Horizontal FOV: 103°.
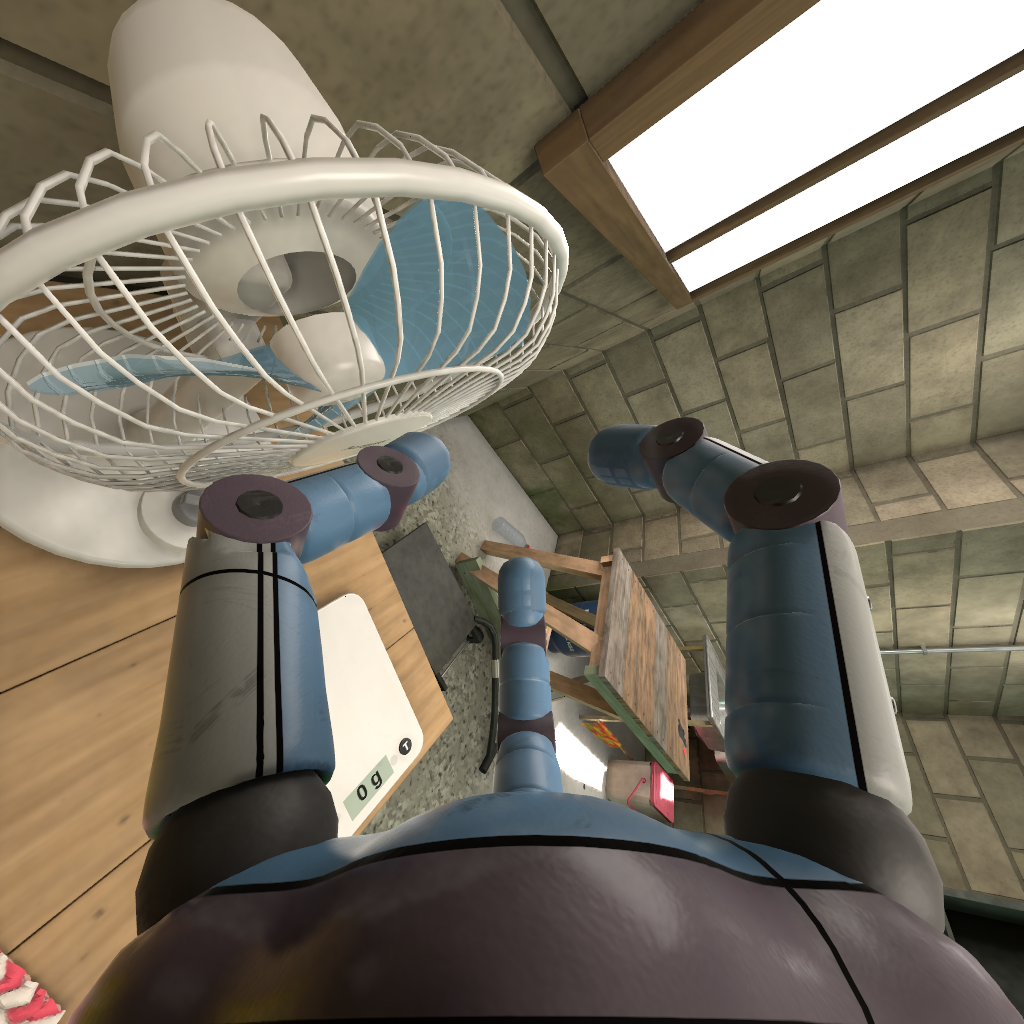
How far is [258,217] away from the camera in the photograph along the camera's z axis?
0.551 feet

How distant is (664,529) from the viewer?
2.28 metres

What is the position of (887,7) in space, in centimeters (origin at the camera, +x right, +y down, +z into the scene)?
(36.2, -48.6, 38.6)

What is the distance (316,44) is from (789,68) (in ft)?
1.57

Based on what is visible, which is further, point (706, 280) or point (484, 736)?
point (484, 736)

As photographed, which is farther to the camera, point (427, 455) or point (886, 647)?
point (886, 647)

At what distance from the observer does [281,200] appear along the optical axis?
96 mm

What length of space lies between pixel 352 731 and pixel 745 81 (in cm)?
79.6

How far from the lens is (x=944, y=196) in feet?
3.96

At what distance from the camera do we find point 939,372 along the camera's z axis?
1536mm

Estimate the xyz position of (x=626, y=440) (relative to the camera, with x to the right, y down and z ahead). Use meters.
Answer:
(0.031, -0.019, 0.109)

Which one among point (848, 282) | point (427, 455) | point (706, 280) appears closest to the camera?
point (427, 455)

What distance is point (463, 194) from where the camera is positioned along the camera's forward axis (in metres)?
0.12

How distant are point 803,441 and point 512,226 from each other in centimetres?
189.3

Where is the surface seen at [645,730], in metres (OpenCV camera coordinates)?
(0.438, 0.716, 1.315)

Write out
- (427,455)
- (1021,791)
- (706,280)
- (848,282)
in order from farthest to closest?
(1021,791), (848,282), (706,280), (427,455)

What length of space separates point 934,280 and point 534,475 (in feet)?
5.77

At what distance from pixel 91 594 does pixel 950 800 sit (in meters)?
3.58

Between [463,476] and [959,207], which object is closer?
[959,207]

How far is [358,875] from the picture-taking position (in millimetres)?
29

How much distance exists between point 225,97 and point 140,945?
0.816 feet

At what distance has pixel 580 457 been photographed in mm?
2230

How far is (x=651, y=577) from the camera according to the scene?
2.12 metres
